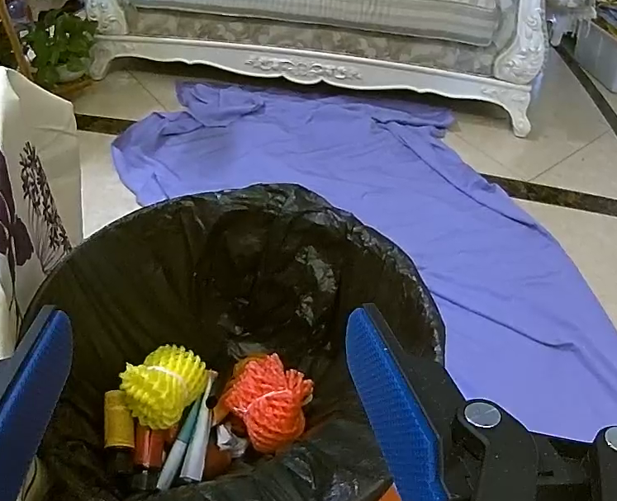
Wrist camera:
(1) What is the depth value of point [11, 450]?
(A) 28.4 cm (B) 3.7 cm (C) 7.3 cm (D) 14.4 cm
Solution: (C) 7.3 cm
(2) What is the depth value of point [362, 177]?
(A) 239.2 cm (B) 140.1 cm
Solution: (B) 140.1 cm
(3) What is the depth value of point [569, 132]?
(A) 176.7 cm (B) 119.1 cm
Solution: (A) 176.7 cm
(4) What is the depth value of point [448, 351]?
(A) 20.7 cm (B) 99.8 cm (C) 59.1 cm (D) 35.0 cm
Solution: (B) 99.8 cm
(5) What is the depth value of point [64, 90]?
(A) 677.5 cm (B) 328.2 cm (C) 159.0 cm (D) 77.0 cm
Solution: (C) 159.0 cm
(6) What is the depth value of point [292, 309]?
(A) 22.9 cm (B) 44.0 cm (C) 163.3 cm (D) 84.8 cm
Solution: (B) 44.0 cm
(7) How far off is point [231, 256] from whoever took this picture?
(A) 23.0 cm (B) 42.5 cm (C) 12.4 cm
Solution: (B) 42.5 cm
